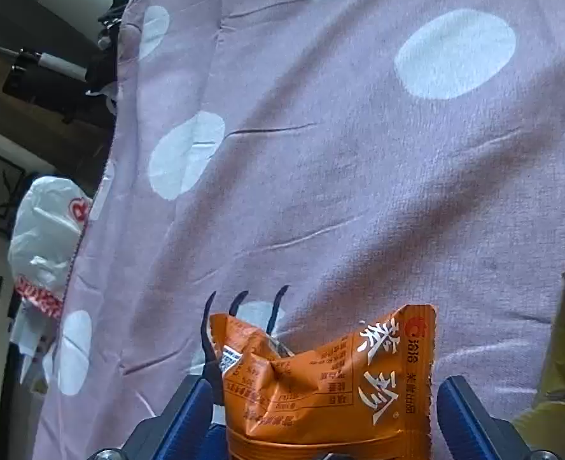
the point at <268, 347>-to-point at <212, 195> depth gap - 10.3 cm
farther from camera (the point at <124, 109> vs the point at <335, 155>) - the point at <124, 109>
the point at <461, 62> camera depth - 17.3 cm
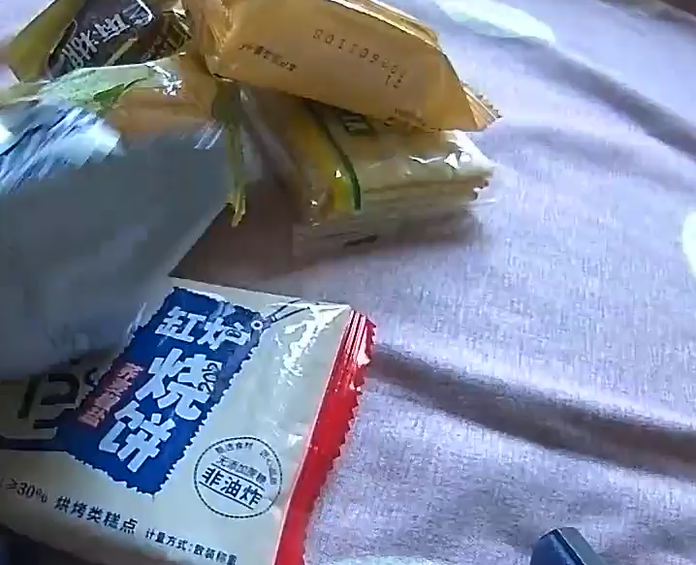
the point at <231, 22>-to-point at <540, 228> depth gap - 4.8 cm
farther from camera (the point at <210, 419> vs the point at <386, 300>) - the point at <386, 300>
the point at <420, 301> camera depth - 15.0 cm
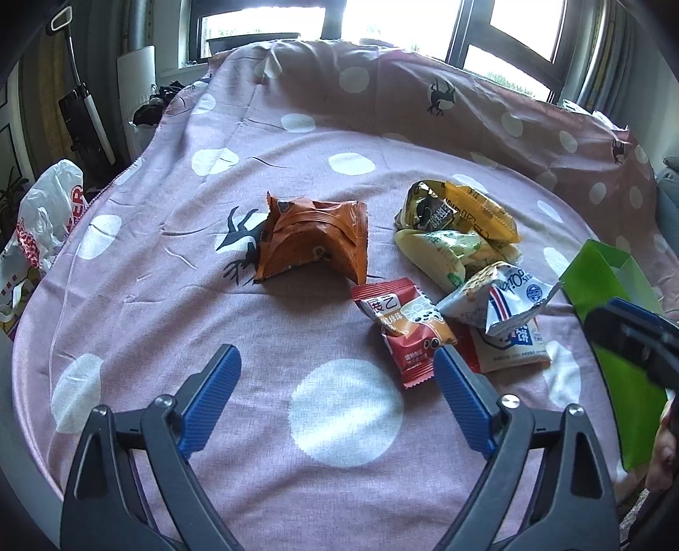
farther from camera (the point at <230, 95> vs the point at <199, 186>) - the point at <230, 95>
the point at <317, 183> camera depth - 29.9 cm
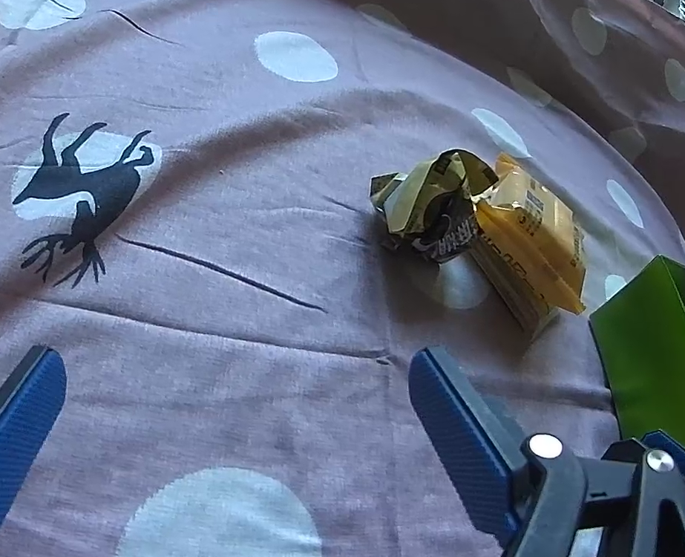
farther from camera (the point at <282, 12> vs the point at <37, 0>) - the point at <282, 12>
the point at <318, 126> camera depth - 26.8 cm
